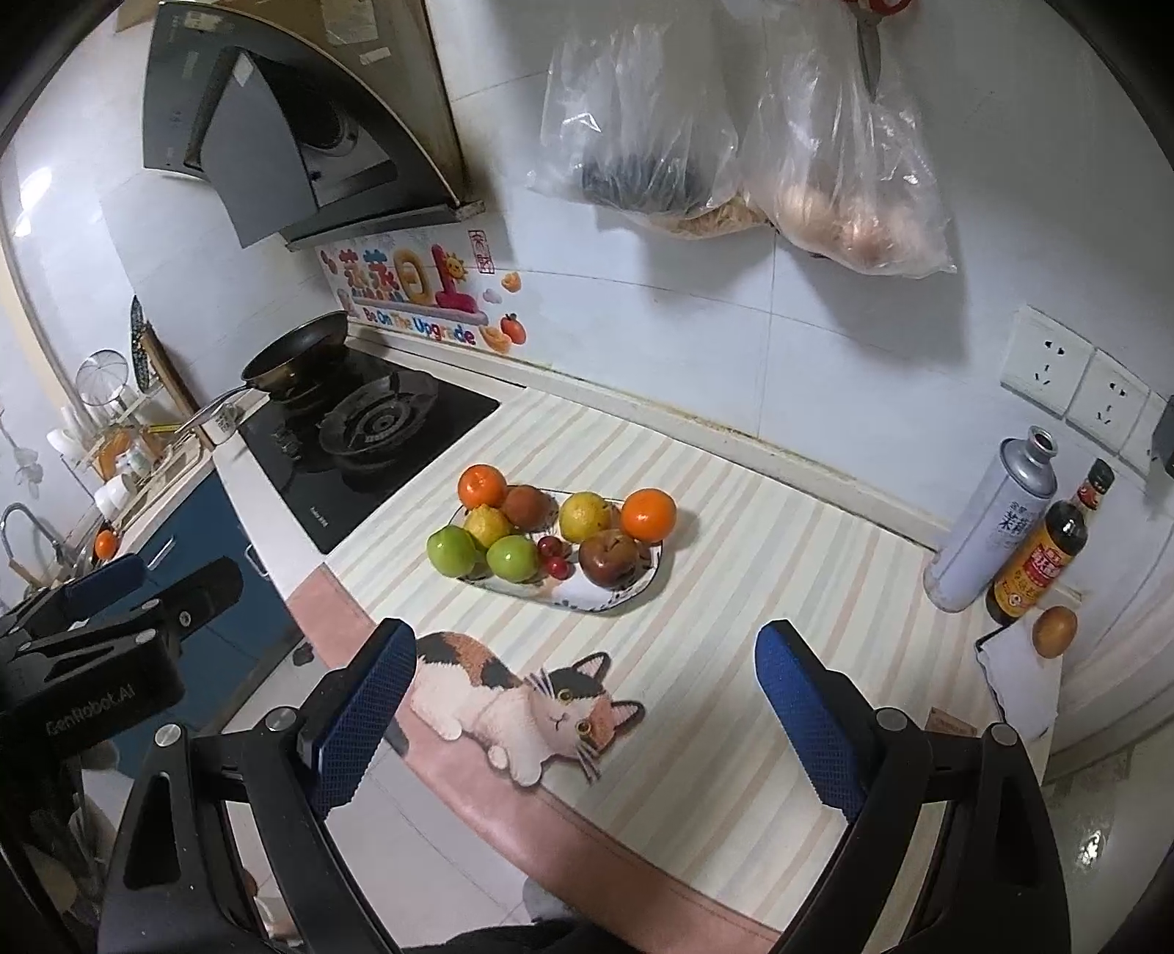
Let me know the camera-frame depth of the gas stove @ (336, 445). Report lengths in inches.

29.0 inches or so.

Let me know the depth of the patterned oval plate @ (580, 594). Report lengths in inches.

19.7 inches or so.

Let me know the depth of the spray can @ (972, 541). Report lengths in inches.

13.4 inches or so.

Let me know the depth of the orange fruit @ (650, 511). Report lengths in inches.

19.0 inches or so.

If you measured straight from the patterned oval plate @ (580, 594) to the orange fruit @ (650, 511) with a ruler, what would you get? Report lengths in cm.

Best guess: 12.1 centimetres.

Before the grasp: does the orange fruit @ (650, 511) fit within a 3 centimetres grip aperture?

no

